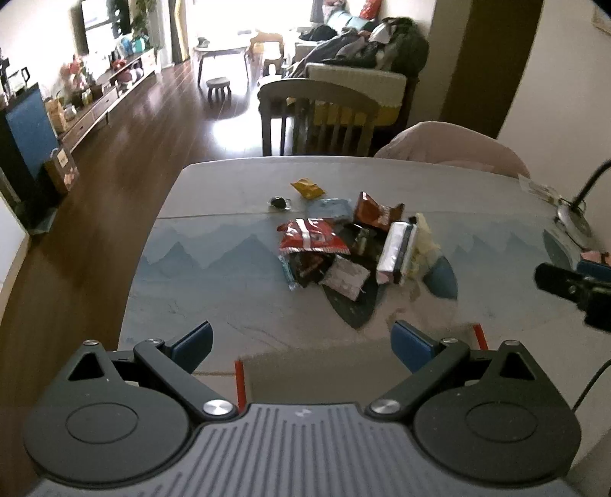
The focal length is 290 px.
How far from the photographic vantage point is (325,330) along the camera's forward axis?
1.291ft

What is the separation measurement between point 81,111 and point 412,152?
275.4 centimetres

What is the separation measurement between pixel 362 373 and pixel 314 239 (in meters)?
0.204

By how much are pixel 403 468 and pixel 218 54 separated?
358.8 centimetres

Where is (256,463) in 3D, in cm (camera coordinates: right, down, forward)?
(-0.8, 3.9, 4.3)

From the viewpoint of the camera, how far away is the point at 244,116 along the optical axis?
7.767ft

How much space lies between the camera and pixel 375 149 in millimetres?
2055

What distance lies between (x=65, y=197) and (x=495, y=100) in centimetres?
358.4

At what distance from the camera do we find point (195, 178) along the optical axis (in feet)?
1.898

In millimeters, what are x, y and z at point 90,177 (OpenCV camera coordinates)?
(-1665, -629, 1747)

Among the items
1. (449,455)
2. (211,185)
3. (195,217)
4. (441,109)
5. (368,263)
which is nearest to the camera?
(449,455)

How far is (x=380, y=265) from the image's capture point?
43.6 centimetres

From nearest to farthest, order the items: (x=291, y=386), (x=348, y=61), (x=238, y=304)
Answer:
(x=291, y=386), (x=238, y=304), (x=348, y=61)

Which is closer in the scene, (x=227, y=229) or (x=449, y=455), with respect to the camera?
(x=449, y=455)

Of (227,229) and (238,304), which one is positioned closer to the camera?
(238,304)

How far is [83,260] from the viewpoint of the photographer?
4.282 feet

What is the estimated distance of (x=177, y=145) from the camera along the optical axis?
6.613 ft

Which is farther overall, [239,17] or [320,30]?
[239,17]

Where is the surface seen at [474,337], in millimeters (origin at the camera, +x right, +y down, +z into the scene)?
(216, 101, 302)

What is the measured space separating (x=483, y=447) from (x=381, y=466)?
0.073ft

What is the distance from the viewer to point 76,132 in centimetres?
168.9

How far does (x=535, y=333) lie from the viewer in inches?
15.43

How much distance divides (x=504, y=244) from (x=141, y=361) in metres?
0.674
